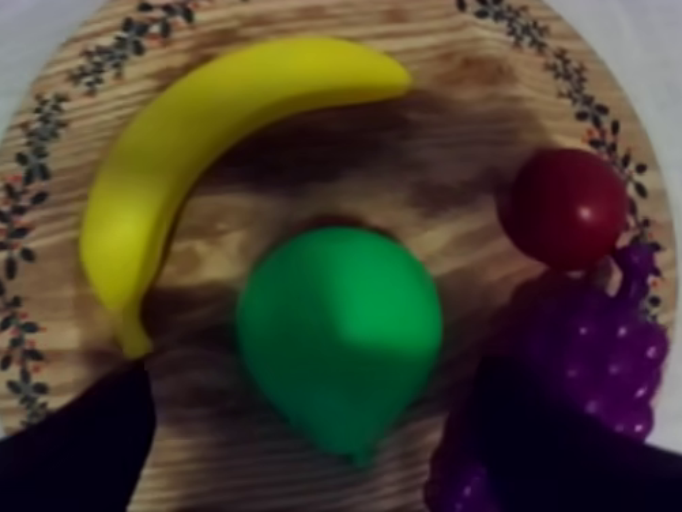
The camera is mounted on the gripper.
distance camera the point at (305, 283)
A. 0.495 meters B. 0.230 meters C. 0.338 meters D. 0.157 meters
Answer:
D
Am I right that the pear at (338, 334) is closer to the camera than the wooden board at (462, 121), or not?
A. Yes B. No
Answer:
A
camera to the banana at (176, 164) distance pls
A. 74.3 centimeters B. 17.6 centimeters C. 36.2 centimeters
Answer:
B
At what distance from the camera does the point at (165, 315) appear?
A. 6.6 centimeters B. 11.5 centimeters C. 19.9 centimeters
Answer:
C
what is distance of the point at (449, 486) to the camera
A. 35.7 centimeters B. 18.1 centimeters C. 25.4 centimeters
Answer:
B
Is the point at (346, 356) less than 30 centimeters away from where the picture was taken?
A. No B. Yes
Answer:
B
